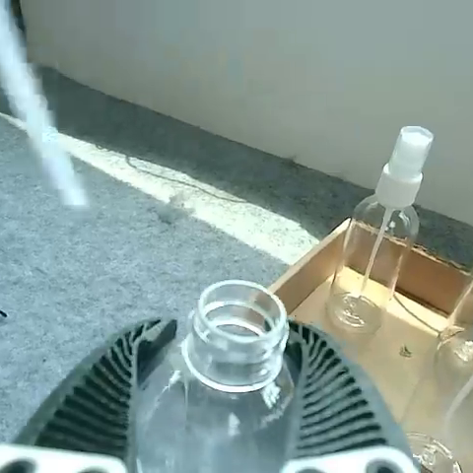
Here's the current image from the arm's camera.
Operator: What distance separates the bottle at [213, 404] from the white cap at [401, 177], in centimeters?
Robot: approx 19 centimeters
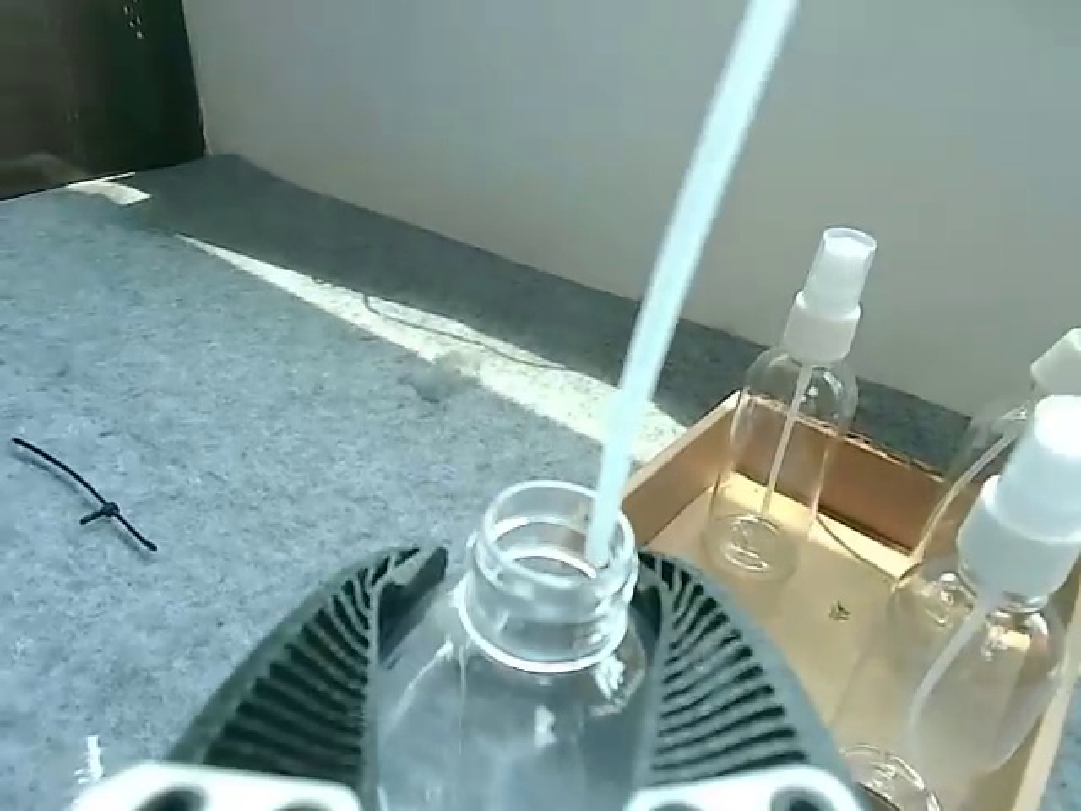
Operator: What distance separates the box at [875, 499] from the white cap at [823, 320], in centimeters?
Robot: approx 12 centimeters
